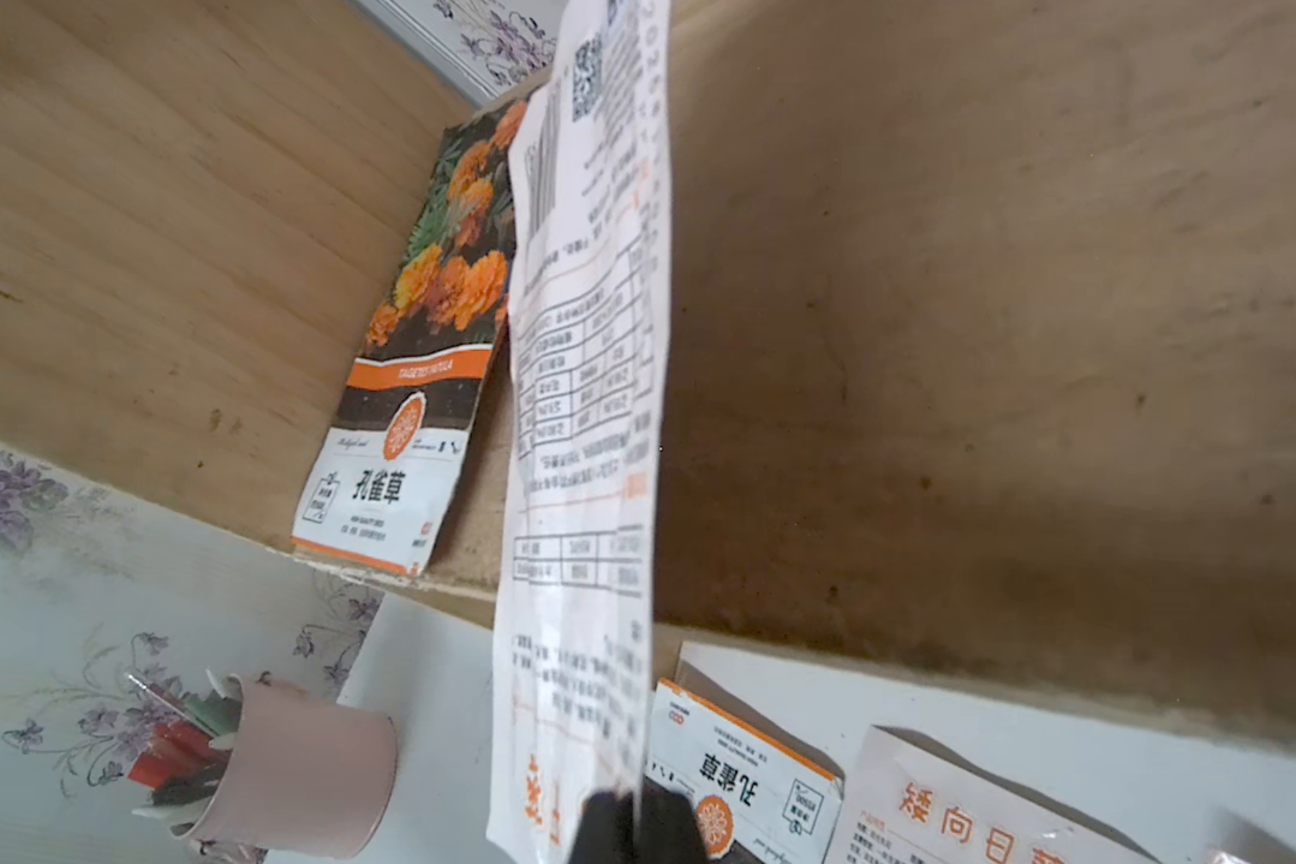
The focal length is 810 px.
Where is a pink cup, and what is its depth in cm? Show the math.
Pixel: (314, 752)
Edge pixels: (226, 764), (384, 810)
Size in the image = sqrt((384 - 226)**2 + (810 - 764)**2) = 165 px
Real size ~ 11.2 cm
Distance from the camera = focal length * real size / size in the image = 810 * 11.2 / 165 = 55.0 cm
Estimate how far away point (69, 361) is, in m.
0.259
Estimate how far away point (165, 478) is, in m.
0.276
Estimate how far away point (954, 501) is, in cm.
12.4
